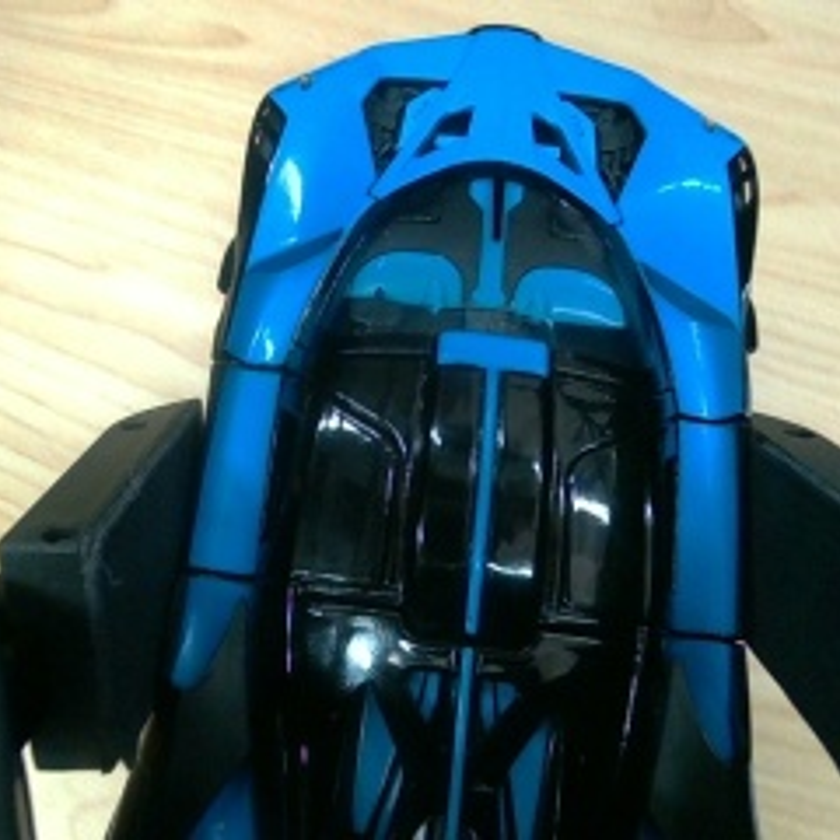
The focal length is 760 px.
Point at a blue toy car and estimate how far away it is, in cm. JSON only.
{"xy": [456, 649], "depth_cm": 7.8}
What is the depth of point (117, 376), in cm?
20.6
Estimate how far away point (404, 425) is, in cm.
8.4
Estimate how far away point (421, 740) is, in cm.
7.7
